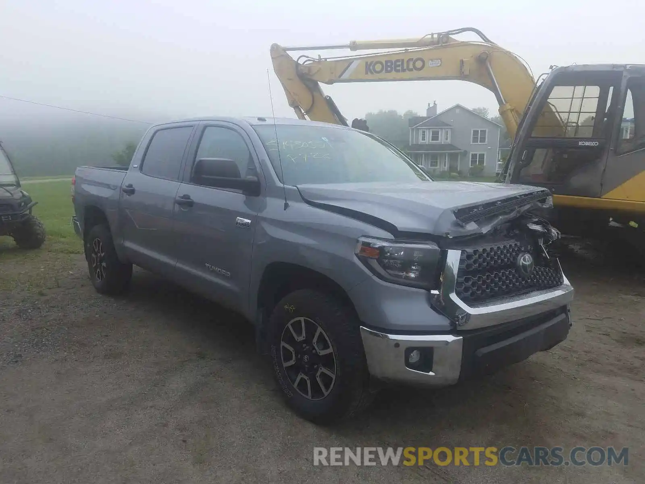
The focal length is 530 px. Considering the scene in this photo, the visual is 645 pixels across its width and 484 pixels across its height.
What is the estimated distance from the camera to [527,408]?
3363mm

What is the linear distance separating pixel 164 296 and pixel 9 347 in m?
1.73

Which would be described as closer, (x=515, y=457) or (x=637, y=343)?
(x=515, y=457)

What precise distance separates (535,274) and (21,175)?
892 centimetres

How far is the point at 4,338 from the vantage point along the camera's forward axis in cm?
461

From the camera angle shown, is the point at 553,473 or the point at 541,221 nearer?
the point at 553,473

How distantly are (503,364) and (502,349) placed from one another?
10 cm

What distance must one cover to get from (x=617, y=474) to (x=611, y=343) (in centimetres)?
211

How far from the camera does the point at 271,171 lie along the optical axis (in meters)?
3.58

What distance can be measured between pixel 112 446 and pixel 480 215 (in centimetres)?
241

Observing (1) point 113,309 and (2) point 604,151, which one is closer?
(1) point 113,309

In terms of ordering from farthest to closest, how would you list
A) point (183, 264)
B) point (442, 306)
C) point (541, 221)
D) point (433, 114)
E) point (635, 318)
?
point (433, 114)
point (635, 318)
point (183, 264)
point (541, 221)
point (442, 306)

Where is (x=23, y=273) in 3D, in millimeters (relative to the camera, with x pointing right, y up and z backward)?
(-4016, -426, -7086)

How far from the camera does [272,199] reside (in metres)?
3.47

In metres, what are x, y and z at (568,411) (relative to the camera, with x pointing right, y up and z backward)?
(1.56, -1.07, -3.34)

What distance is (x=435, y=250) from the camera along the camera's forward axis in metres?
2.71

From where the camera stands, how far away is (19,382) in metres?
3.76

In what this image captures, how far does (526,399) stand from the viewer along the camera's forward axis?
11.4 ft

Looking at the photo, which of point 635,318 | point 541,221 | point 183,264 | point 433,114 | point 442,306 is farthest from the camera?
point 433,114

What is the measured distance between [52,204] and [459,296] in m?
13.4

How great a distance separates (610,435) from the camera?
10.0 ft

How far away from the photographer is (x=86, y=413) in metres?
3.32

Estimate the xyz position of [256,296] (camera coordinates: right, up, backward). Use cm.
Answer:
(-44, -37, -352)
